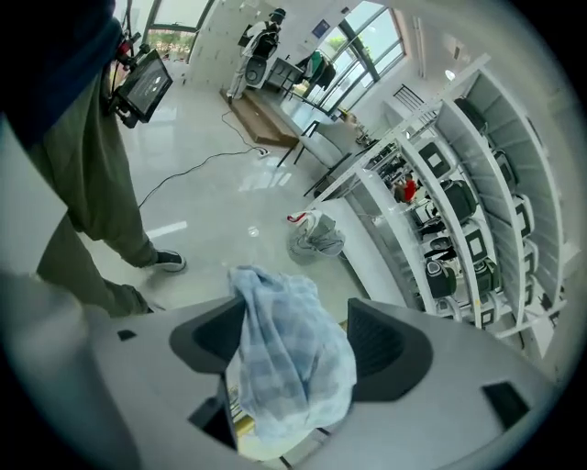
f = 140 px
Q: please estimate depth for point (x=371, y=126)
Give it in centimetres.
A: 523.8 cm
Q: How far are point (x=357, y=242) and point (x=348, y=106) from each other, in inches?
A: 254.1 in
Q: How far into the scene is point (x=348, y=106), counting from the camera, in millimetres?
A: 4480 mm
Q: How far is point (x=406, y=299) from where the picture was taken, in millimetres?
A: 1451 mm
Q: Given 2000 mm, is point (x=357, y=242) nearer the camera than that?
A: Yes
